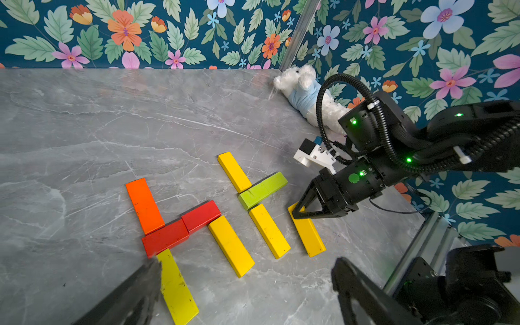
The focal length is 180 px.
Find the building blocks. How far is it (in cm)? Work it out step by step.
Location: (230, 244)
Edge pixels: (223, 251), (240, 240)
Size in the image = √((240 - 223)² + (251 - 240)²) = 20 px
Real size ≈ 3.2 cm
Distance = focal length × real size / size in the image = 180 × 3.2 / 20 = 28.8 cm
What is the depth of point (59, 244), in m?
0.238
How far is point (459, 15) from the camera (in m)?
0.418
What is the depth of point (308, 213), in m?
0.329
